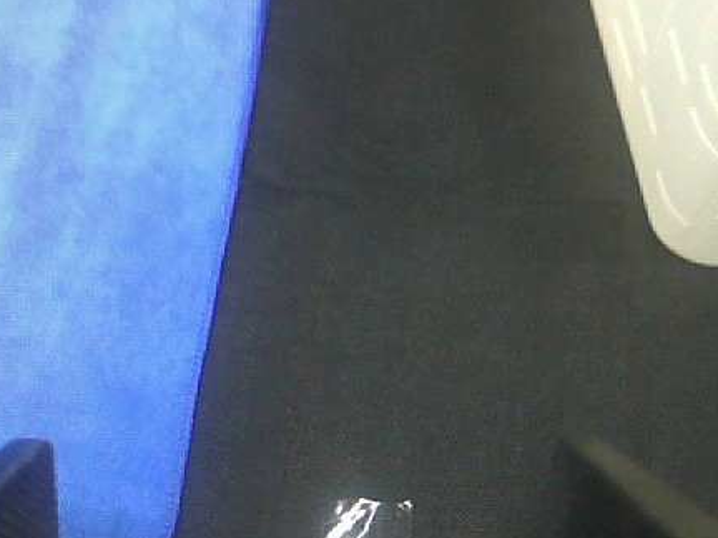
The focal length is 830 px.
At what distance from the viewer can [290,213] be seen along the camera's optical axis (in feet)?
1.581

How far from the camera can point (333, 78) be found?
511 mm

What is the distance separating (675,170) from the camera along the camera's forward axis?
413 millimetres

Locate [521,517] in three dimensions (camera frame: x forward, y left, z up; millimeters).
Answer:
(421, -80, -124)

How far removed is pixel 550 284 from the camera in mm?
461

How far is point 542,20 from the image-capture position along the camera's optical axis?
0.518 meters

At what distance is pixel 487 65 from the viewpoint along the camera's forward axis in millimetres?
509

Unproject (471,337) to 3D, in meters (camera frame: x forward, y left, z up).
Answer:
(0.453, -0.060, -0.037)

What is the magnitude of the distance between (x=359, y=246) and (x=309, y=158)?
0.209 ft

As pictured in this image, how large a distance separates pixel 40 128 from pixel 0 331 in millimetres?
131

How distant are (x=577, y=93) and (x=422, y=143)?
9.4 cm

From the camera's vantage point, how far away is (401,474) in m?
0.430

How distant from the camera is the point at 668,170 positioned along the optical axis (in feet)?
1.391

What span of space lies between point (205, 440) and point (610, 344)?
22.0 centimetres

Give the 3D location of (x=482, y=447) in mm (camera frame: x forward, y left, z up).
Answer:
(433, -63, -92)

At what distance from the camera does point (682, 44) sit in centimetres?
37.6

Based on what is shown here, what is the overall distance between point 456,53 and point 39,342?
0.299 m

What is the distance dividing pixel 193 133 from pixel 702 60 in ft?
0.921
